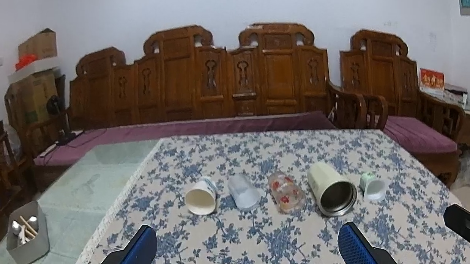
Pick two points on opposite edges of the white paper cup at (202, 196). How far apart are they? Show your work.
True size: about 7.1 cm
Edge pixels: (185, 196), (216, 196)
Apparent size = 216 - 185 = 31 px
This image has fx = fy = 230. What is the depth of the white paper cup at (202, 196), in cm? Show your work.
Distance = focal length * true size / apparent size = 230 * 7.1 / 31 = 52.7 cm
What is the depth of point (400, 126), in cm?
124.2
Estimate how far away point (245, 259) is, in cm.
40.5
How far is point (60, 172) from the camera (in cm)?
111.0
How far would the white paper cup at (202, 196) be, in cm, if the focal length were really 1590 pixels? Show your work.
Distance = focal length * true size / apparent size = 1590 * 7.1 / 31 = 364.2 cm
